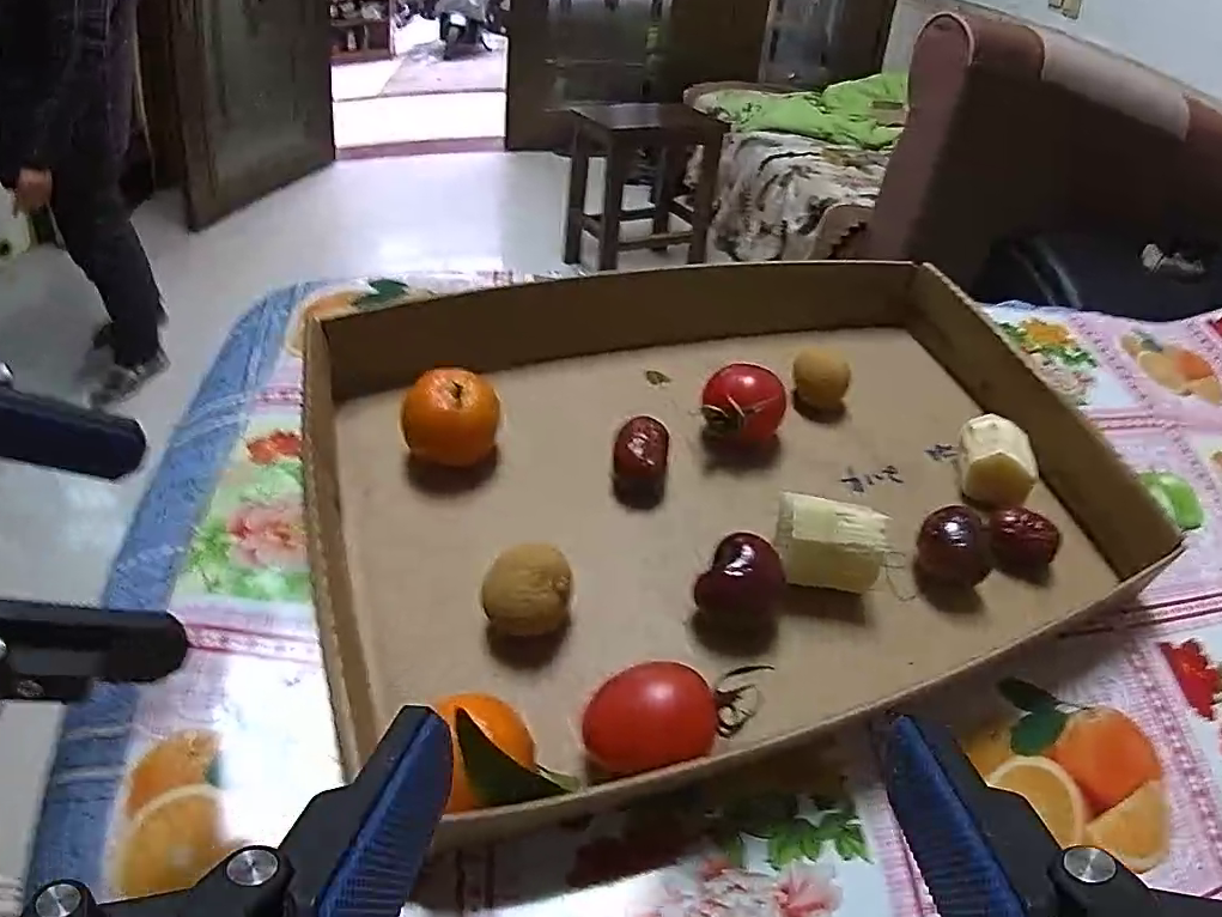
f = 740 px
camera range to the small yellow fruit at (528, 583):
20.5 centimetres
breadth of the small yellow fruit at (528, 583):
2.6 centimetres
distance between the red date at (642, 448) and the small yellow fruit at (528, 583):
7.4 centimetres
